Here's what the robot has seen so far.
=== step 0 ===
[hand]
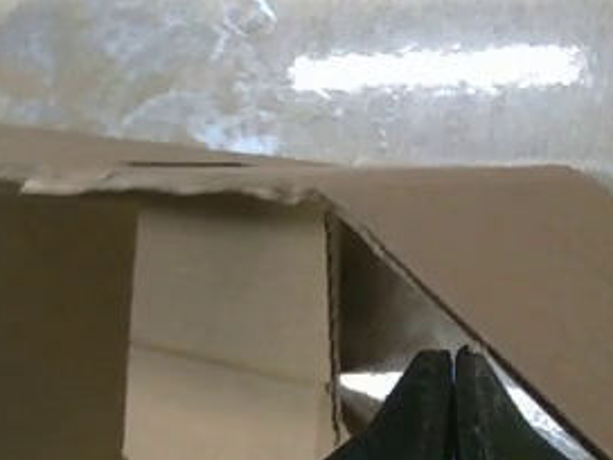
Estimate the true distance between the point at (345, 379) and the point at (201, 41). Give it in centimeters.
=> 8.7
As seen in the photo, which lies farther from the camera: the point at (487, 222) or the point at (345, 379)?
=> point at (345, 379)
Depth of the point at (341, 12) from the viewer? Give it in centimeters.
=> 19.7
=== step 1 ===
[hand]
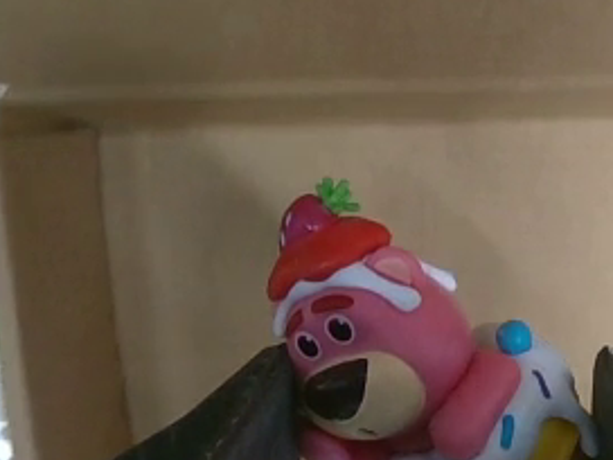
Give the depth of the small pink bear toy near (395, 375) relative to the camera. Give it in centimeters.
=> 12.5
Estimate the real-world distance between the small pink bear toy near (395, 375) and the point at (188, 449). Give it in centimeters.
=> 3.5
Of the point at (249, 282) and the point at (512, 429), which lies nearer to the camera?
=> point at (512, 429)
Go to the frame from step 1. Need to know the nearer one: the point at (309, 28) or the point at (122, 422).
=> point at (309, 28)
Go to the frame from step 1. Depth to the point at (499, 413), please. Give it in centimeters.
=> 12.4
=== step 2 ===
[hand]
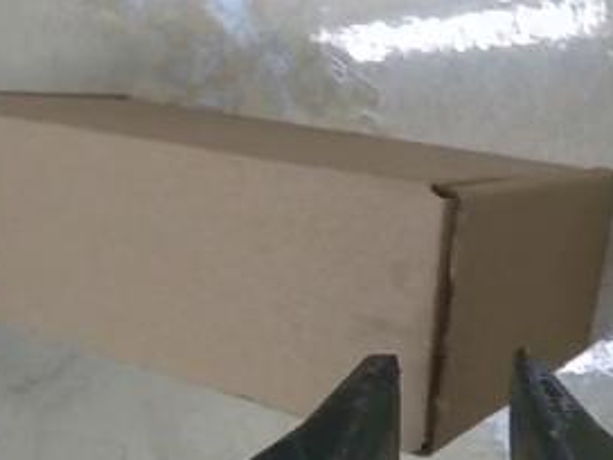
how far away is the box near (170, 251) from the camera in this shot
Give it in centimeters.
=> 19.3
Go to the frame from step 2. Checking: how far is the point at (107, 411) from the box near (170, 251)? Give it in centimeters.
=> 18.2
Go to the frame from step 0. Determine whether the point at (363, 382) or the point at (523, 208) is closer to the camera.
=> point at (523, 208)
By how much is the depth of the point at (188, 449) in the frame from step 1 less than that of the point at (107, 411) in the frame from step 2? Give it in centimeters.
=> 25.4
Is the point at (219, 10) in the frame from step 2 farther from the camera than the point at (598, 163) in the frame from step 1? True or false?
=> True
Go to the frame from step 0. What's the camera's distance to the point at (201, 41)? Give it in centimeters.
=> 22.0
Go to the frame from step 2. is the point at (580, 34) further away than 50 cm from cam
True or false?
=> False
